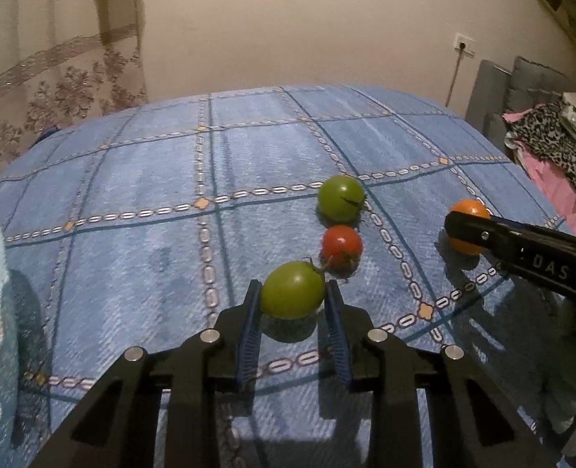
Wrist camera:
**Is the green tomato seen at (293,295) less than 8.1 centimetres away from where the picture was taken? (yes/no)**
No

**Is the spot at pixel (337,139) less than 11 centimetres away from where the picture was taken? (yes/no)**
No

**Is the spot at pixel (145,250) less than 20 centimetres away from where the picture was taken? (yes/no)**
Yes

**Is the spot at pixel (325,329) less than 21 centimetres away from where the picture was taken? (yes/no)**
Yes

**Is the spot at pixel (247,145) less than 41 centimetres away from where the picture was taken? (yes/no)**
Yes

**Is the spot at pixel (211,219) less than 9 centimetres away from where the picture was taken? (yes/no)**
No

